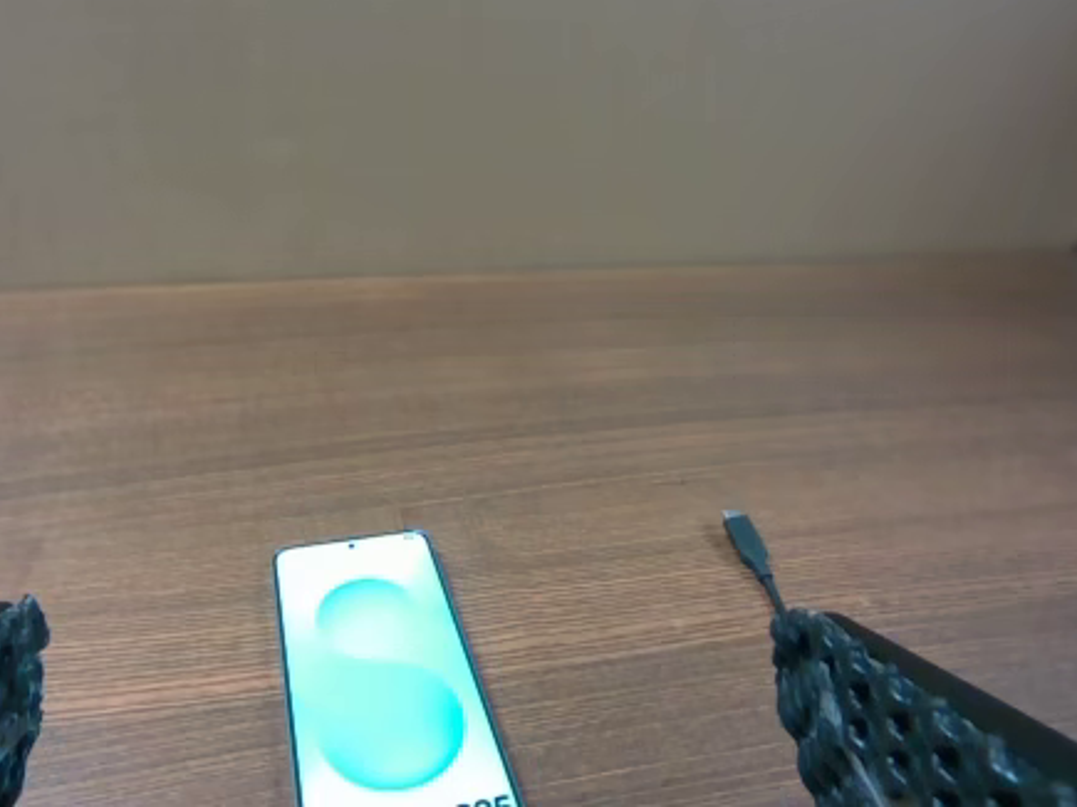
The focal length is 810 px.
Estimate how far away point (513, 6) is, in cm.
55.2
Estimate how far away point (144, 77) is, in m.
0.528
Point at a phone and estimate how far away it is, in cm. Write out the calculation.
Pixel: (392, 724)
Edges: (288, 685), (472, 667)
Apparent span = sqrt((472 - 288)^2 + (685 - 667)^2) = 185 px
True span ≈ 6.8 cm
Distance from the camera = focal length * true span / apparent span = 810 * 6.8 / 185 = 29.8 cm
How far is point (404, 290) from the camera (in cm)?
60.6
